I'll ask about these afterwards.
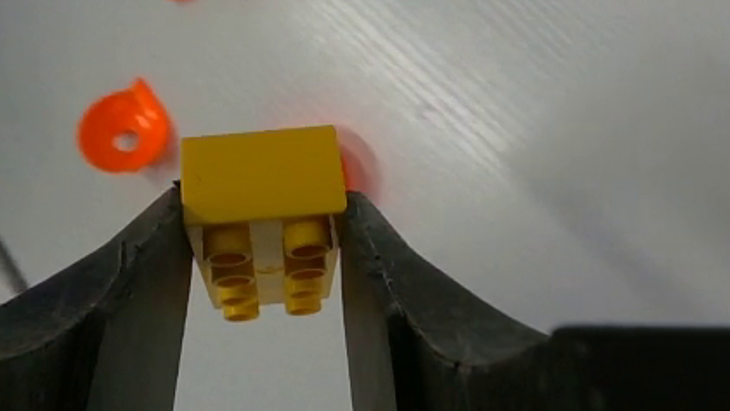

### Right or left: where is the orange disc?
Left.

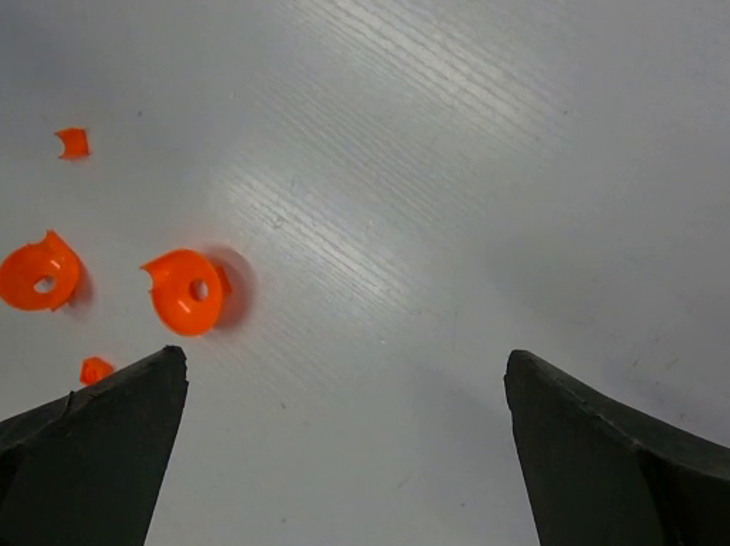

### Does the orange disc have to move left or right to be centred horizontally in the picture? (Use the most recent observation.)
Right.

